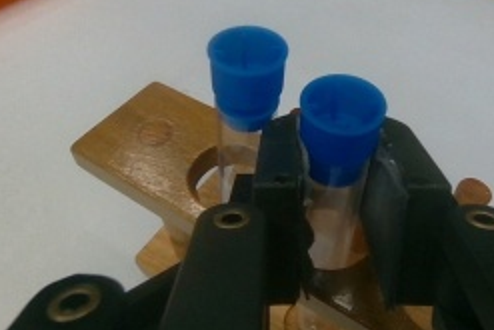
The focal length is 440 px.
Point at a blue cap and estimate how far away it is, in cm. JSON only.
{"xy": [247, 49], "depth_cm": 7.7}
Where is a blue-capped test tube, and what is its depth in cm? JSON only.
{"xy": [345, 105], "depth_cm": 8.3}
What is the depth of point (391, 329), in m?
0.08
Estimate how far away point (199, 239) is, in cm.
6.6
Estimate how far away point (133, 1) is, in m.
0.34
